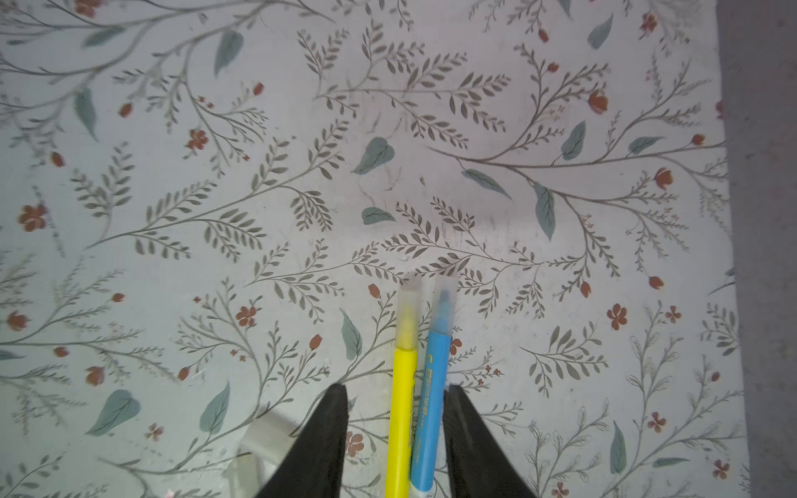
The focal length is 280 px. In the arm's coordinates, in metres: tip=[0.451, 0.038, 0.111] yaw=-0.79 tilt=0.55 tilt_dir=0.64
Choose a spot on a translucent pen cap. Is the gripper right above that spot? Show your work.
Translucent pen cap: pixel (408, 312)
Where the gripper would land: (384, 333)
Gap right in the image ≈ 0.015 m
Gap up in the image ≈ 0.015 m
Image right, in the arm's axes = (cos(yaw), sin(yaw)) = (cos(-0.79), sin(-0.79)) = (0.704, -0.710)
Image up, in the arm's axes = (-sin(yaw), cos(yaw)) = (0.710, 0.704)
Move = gap right × image right + gap up × image up = 0.015 × (0.704, -0.710) + 0.015 × (0.710, 0.704) = (0.021, 0.000) m
Target = tip + move = (0.451, 0.038) + (0.021, 0.000) = (0.472, 0.038) m
Length of the move = √(0.021² + 0.000²) = 0.021 m
Lined up (within 0.02 m)? 0.021 ≥ 0.02, so no
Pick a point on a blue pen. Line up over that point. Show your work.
Blue pen: pixel (430, 410)
Where the gripper would land: (384, 333)
Gap right in the image ≈ 0.030 m
Gap up in the image ≈ -0.045 m
Image right, in the arm's axes = (cos(yaw), sin(yaw)) = (cos(-0.79), sin(-0.79)) = (0.704, -0.710)
Image up, in the arm's axes = (-sin(yaw), cos(yaw)) = (0.710, 0.704)
Move = gap right × image right + gap up × image up = 0.030 × (0.704, -0.710) + (-0.045) × (0.710, 0.704) = (-0.011, -0.053) m
Target = tip + move = (0.451, 0.038) + (-0.011, -0.053) = (0.440, -0.015) m
Length of the move = √((-0.011)² + (-0.053)²) = 0.054 m
Lined up to begin with (within 0.02 m)? 0.054 ≥ 0.02, so no
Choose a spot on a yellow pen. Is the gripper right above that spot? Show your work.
Yellow pen: pixel (405, 358)
Where the gripper would land: (384, 333)
Gap right in the image ≈ 0.012 m
Gap up in the image ≈ -0.012 m
Image right, in the arm's axes = (cos(yaw), sin(yaw)) = (cos(-0.79), sin(-0.79)) = (0.704, -0.710)
Image up, in the arm's axes = (-sin(yaw), cos(yaw)) = (0.710, 0.704)
Move = gap right × image right + gap up × image up = 0.012 × (0.704, -0.710) + (-0.012) × (0.710, 0.704) = (0.000, -0.017) m
Target = tip + move = (0.451, 0.038) + (0.000, -0.017) = (0.451, 0.021) m
Length of the move = √(0.000² + (-0.017)²) = 0.017 m
Lined up (within 0.02 m)? 0.017 < 0.02, so yes
